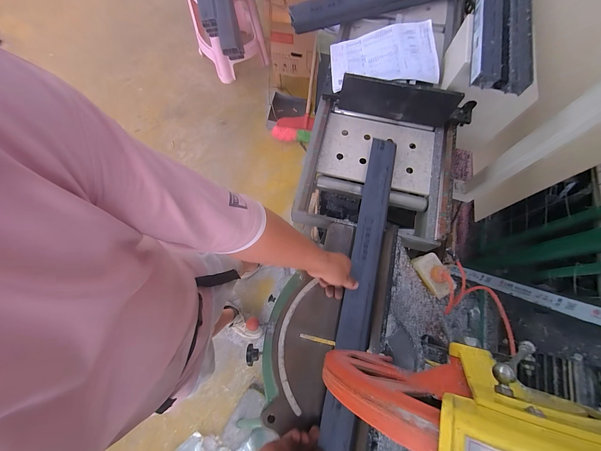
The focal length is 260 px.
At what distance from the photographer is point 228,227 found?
0.342 metres

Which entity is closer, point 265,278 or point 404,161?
point 404,161

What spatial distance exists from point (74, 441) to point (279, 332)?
15.09 inches

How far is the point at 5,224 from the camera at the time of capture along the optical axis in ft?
0.510

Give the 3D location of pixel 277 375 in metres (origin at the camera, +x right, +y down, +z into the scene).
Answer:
(-0.050, 0.323, 0.550)

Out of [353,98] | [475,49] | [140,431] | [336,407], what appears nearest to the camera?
[336,407]

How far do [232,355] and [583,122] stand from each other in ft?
4.787

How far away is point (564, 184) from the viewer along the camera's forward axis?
37.18 inches

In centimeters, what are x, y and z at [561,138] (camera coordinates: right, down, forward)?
(59.8, -19.9, 58.7)

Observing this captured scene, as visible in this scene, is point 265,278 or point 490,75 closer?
point 490,75

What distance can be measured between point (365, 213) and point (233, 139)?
1.340 metres

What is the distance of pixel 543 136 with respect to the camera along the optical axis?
23.82 inches

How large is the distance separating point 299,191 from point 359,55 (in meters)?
0.459

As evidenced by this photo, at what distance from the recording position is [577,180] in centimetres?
91.7

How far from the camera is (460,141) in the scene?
0.854m

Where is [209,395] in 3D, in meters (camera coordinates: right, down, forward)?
(-0.426, 0.801, 1.203)

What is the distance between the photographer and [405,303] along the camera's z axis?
0.596 meters

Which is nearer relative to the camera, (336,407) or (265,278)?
(336,407)

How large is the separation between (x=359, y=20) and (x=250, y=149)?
98.1 centimetres

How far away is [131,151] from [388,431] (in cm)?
30.5

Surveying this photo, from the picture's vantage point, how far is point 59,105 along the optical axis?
17.9cm

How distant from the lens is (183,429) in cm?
116.3

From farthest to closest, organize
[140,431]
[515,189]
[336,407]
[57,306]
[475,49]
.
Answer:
[140,431]
[515,189]
[475,49]
[336,407]
[57,306]
